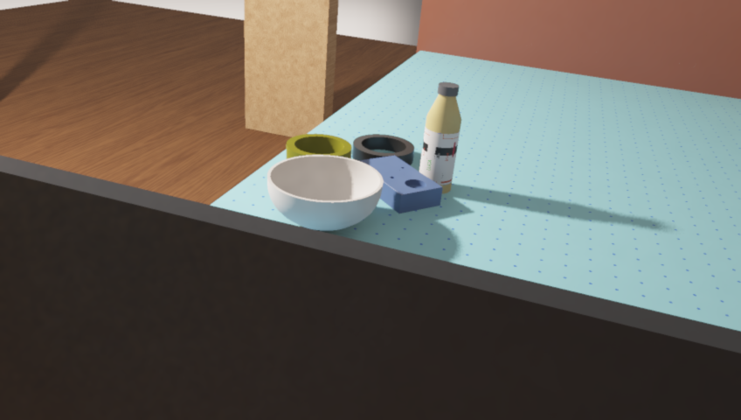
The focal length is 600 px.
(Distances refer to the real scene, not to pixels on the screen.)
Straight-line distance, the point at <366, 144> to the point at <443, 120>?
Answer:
roughly 21 cm
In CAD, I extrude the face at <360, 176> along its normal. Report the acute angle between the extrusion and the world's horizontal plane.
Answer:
roughly 11 deg
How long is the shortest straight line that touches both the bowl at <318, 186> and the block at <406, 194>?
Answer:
roughly 4 cm
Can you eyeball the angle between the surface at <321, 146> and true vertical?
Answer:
roughly 0 deg
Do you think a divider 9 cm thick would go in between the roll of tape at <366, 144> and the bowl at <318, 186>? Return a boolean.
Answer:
true
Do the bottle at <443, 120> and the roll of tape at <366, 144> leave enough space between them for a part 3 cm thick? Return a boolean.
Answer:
true
